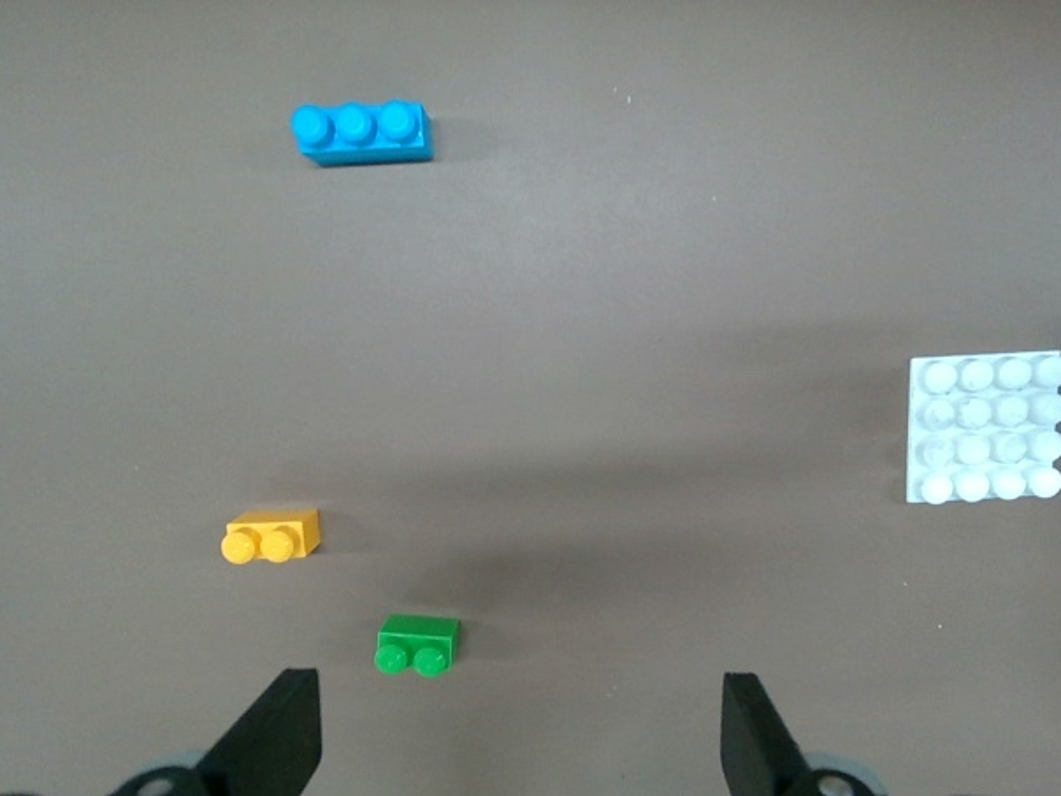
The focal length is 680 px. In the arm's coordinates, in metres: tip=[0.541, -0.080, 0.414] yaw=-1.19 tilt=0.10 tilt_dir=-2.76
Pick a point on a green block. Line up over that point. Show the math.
Green block: at (411, 640)
Spot straight below the gripper: (555, 407)
Error right in the picture: about -0.124 m
Error up in the picture: about -0.188 m
Picture right, in the arm's axes = (cos(yaw), sin(yaw)) = (cos(-1.19), sin(-1.19)) = (0.372, -0.928)
Picture up, in the arm's axes = (-sin(yaw), cos(yaw)) = (0.928, 0.372)
Move = error right * picture right + error up * picture up = -0.124 * (0.372, -0.928) + (-0.188) * (0.928, 0.372) = (-0.221, 0.045) m
Target = tip + move = (0.541, -0.080) + (-0.221, 0.045) = (0.320, -0.035) m
Distance to move = sqrt((-0.221)^2 + 0.045^2) = 0.226 m
Lined up to begin with (within 0.02 m)? 0.226 >= 0.02, so no
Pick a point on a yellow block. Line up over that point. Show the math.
Yellow block: at (283, 535)
Spot straight below the gripper: (555, 407)
Error right in the picture: about -0.220 m
Error up in the picture: about -0.092 m
Picture right, in the arm's axes = (cos(yaw), sin(yaw)) = (cos(-1.19), sin(-1.19)) = (0.372, -0.928)
Picture up, in the arm's axes = (-sin(yaw), cos(yaw)) = (0.928, 0.372)
Move = error right * picture right + error up * picture up = -0.220 * (0.372, -0.928) + (-0.092) * (0.928, 0.372) = (-0.167, 0.170) m
Target = tip + move = (0.541, -0.080) + (-0.167, 0.170) = (0.374, 0.090) m
Distance to move = sqrt((-0.167)^2 + 0.170^2) = 0.238 m
Lined up to begin with (within 0.02 m)? 0.238 >= 0.02, so no
